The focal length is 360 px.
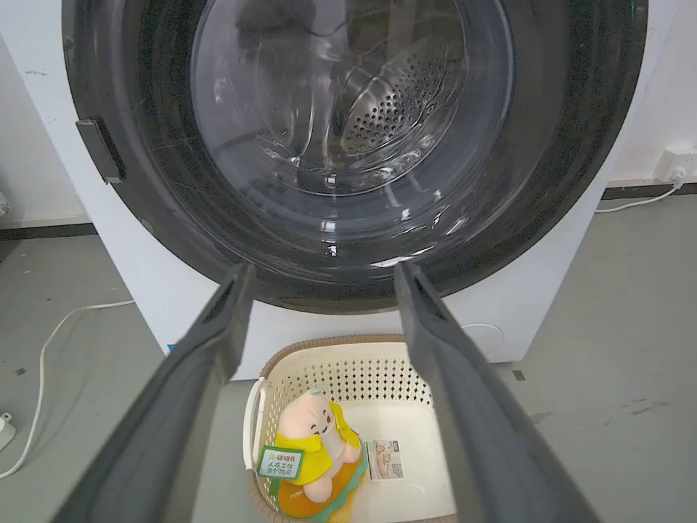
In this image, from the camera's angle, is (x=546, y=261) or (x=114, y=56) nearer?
(x=114, y=56)

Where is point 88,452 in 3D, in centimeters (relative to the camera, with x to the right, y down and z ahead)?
(-42.3, 31.2, 55.0)

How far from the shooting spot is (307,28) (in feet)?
1.067

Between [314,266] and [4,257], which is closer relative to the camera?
[314,266]

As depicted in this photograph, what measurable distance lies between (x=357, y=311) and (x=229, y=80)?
299 millimetres

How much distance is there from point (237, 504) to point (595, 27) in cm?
68.5

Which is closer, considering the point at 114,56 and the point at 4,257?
the point at 114,56

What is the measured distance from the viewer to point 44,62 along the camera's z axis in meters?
0.289

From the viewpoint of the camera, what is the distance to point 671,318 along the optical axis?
735mm

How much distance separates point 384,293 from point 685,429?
22.13 inches

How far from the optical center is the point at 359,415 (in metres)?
0.591

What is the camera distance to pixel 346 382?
57.9 centimetres

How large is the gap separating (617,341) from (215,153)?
31.19 inches

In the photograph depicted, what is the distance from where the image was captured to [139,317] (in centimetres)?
78.2

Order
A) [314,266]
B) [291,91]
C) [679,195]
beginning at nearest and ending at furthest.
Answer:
[291,91] < [314,266] < [679,195]

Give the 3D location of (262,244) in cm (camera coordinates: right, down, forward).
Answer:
(-10.0, -1.9, 40.6)

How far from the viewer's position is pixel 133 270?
444mm

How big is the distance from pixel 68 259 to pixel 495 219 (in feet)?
3.687

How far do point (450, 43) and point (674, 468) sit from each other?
67.6cm

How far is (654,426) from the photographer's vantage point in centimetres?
57.2

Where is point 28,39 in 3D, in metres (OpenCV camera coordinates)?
(-0.277, -0.193, 0.276)

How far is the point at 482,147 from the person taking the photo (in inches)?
15.07

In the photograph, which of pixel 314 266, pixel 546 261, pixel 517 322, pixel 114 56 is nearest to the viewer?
pixel 114 56
